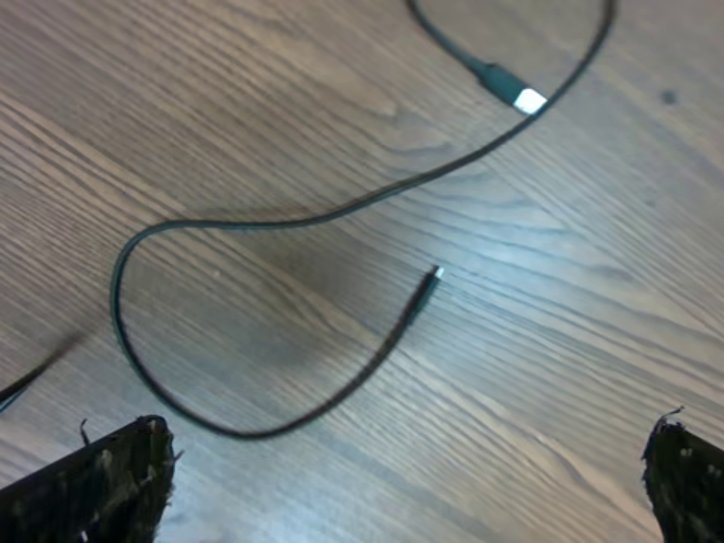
How much space is there between your fingertips and the silver-tipped plug at (527,101)? I need it in centimeters. Return JSON. Answer: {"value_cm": 25.6}
